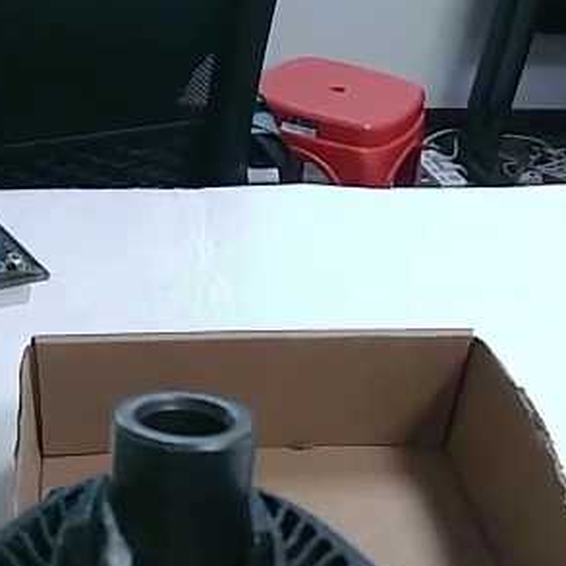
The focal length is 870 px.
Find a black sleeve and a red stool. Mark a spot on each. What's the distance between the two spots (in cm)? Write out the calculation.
Black sleeve: at (182, 478), depth ≈ 11.3 cm
Red stool: at (339, 116), depth ≈ 122.2 cm
Offset across the image ≈ 40.6 cm
Depth offset = 122.2 - 11.3 = 110.9 cm
Straight-line distance = sqrt(offset across the image^2 + depth offset^2) = sqrt(40.6^2 + 110.9^2) = 118.1 cm
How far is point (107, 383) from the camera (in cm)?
28.0
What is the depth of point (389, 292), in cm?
38.9
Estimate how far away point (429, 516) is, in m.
0.287
